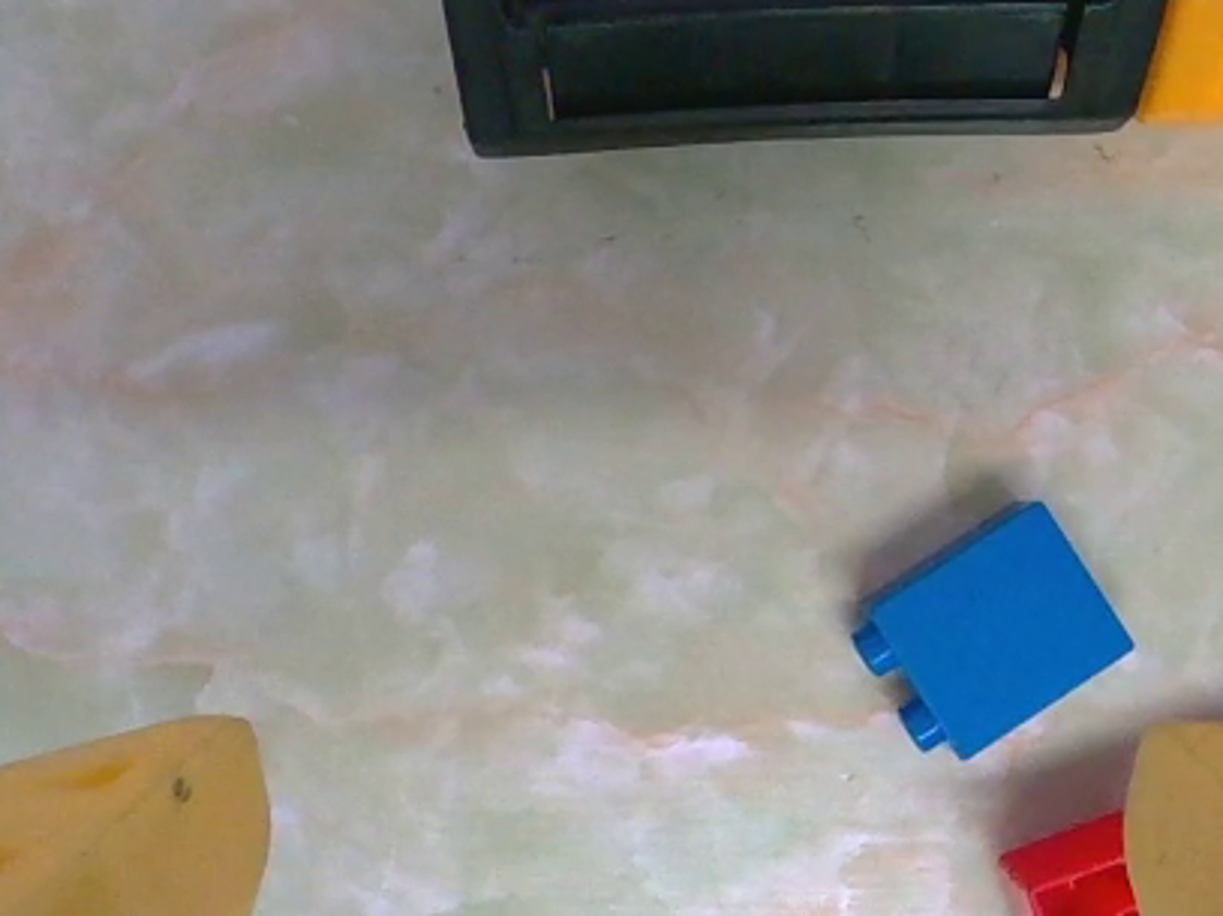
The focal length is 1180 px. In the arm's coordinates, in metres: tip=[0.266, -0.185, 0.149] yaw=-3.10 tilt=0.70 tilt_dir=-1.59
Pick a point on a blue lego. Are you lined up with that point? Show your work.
Blue lego: at (999, 626)
Where the gripper would land, going straight down: (665, 621)
Offset right in the picture: about 0.060 m
Offset up in the picture: about 0.001 m
Picture right, in the arm's axes = (cos(yaw), sin(yaw)) = (cos(-3.10), sin(-3.10)) = (-0.999, -0.042)
Picture up, in the arm's axes = (-sin(yaw), cos(yaw)) = (0.042, -0.999)
Move = offset right * picture right + offset up * picture up = 0.060 * (-0.999, -0.042) + 0.001 * (0.042, -0.999) = (-0.060, -0.004) m
New position = tip + move = (0.266, -0.185) + (-0.060, -0.004) = (0.206, -0.189) m
Distance to move = sqrt((-0.060)^2 + (-0.004)^2) = 0.060 m
Lined up (within 0.02 m)? 0.060 >= 0.02, so no
